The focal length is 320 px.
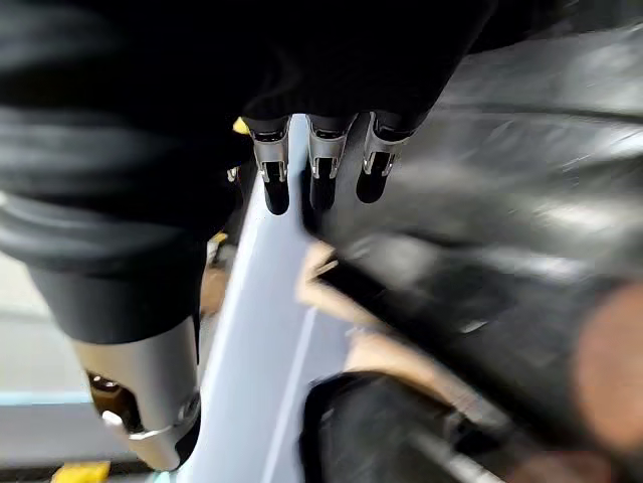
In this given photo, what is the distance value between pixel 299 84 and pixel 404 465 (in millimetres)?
177

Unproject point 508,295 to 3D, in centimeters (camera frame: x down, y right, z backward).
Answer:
(1.8, 9.4, -14.8)

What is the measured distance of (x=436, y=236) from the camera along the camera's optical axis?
7.02 inches

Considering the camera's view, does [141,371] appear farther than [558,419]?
No

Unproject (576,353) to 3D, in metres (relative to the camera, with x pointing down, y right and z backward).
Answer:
(0.039, 0.108, -0.127)

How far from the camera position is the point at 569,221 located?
0.449ft

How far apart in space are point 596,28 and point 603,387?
0.509ft

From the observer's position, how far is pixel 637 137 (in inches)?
4.91

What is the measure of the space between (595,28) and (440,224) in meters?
0.109

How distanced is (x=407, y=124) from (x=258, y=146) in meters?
0.061

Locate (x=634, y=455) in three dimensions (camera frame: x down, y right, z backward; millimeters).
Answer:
(70, 116, -109)

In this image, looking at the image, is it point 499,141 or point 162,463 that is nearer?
point 162,463

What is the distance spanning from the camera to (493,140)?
0.166 meters

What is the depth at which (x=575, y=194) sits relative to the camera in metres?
0.137

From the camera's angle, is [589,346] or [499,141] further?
[499,141]

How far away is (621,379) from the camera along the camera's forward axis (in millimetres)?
116

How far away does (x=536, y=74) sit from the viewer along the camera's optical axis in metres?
0.155

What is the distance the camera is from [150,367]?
0.073m

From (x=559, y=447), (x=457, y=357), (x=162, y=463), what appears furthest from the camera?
(x=457, y=357)

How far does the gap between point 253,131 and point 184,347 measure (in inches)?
3.34

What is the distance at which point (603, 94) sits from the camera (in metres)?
0.135

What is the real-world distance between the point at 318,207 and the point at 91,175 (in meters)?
0.124

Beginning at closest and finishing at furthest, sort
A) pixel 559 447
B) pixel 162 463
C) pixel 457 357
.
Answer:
1. pixel 162 463
2. pixel 559 447
3. pixel 457 357
